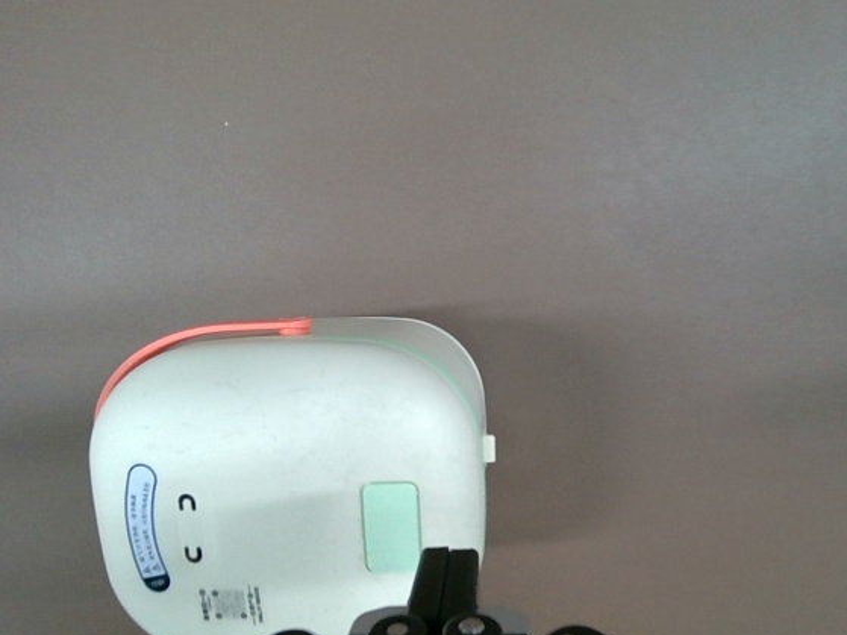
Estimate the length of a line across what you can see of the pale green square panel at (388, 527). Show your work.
True size ≈ 2.6 cm
Opposite edges: (363, 528), (419, 526)
Apparent size = √((419 − 363)² + (528 − 526)²) = 56 px
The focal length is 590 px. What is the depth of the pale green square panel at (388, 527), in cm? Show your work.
Depth = focal length × true size / apparent size = 590 × 2.6 / 56 = 27.4 cm
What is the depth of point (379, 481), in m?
0.271
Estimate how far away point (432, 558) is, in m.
0.142
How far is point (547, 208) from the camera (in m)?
0.413
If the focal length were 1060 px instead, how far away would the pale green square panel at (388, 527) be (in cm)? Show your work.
Depth = focal length × true size / apparent size = 1060 × 2.6 / 56 = 49.2 cm
